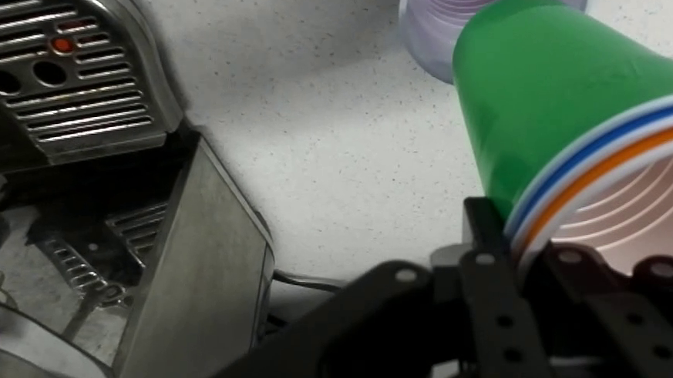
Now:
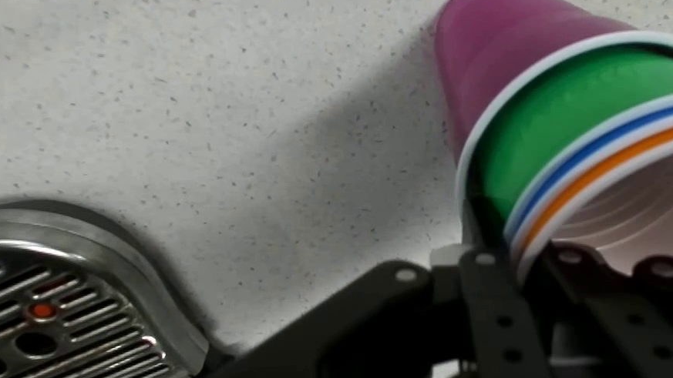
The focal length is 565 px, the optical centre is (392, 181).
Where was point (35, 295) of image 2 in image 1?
[59, 29]
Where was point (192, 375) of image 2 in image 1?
[167, 132]
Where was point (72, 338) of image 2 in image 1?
[79, 75]
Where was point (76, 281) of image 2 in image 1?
[95, 26]
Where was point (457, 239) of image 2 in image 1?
[396, 79]
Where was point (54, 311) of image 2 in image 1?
[71, 47]
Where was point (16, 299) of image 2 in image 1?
[43, 28]
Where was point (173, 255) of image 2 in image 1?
[167, 33]
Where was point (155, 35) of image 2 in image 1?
out of view
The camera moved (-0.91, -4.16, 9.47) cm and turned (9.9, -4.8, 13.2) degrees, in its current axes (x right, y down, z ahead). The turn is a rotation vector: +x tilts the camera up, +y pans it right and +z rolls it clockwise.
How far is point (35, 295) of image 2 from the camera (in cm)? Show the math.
Same point in image 1: (59, 29)
Lens distortion: small
Corrected for the turn = (59, 29) rotated by (-9.9, 4.8, -13.2) degrees = (112, 203)
Parallax in y = 203 − 295 = -92 px
Pixels from centre = 203 − 181 = 22 px
Depth = (focal length × move down − pixels from centre × move ahead) / parallax = (565 × (-4.16) − 22 × 9.47) / (-92) = (-2350.4 − 208.34) / (-92) = -2558.74 / (-92) = 27.8 cm
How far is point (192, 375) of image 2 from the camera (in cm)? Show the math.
Same point in image 1: (167, 132)
Lens distortion: small
Corrected for the turn = (167, 132) rotated by (-9.9, 4.8, -13.2) degrees = (224, 275)
Parallax in y = 275 − 375 = -100 px
Pixels from centre = 275 − 181 = 94 px
Depth = (focal length × move down − pixels from centre × move ahead) / parallax = (565 × (-4.16) − 94 × 9.47) / (-100) = (-2350.4 − 890.18) / (-100) = -3240.58 / (-100) = 32.4 cm
